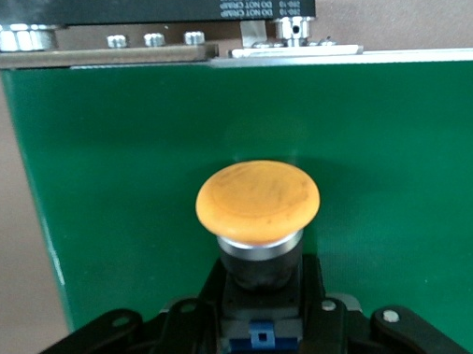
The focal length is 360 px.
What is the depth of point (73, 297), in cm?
15.8
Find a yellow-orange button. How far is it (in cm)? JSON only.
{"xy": [255, 202], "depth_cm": 11.6}
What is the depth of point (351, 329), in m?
0.11
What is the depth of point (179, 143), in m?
0.14
